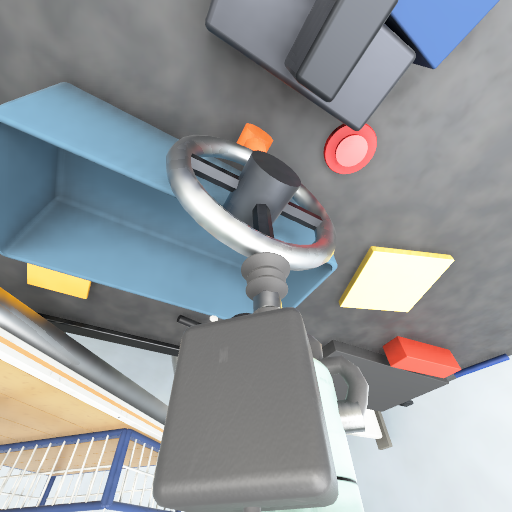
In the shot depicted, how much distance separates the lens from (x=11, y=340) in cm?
34.5

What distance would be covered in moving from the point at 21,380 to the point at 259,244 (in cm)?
45.1

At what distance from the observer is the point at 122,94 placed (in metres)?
0.270

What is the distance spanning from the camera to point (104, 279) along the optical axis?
0.297 m

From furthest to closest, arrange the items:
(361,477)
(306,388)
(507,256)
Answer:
(361,477) → (507,256) → (306,388)

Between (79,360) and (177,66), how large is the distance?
449 millimetres

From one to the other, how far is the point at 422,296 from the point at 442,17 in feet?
1.427

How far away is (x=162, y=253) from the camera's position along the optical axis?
0.366 meters

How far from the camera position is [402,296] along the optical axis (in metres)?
0.482

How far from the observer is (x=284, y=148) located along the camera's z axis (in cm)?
31.1

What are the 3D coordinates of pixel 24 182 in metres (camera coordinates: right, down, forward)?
(-0.222, -0.071, 0.256)

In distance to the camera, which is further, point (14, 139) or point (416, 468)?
point (416, 468)

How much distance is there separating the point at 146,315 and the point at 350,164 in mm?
444

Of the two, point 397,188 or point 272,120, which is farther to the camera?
point 397,188

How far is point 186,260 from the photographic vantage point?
0.380m

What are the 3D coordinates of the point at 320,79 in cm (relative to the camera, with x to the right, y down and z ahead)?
(4.0, -10.9, 16.5)

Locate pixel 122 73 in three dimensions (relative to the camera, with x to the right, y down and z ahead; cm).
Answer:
(-12.9, -17.7, 25.8)

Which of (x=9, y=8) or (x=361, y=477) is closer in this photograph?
(x=9, y=8)

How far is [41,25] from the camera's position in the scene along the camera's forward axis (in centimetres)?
23.3

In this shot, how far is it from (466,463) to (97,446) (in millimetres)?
1463

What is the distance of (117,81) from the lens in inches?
10.33

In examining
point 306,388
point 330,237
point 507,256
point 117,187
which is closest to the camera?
point 306,388

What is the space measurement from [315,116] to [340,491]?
0.310 meters
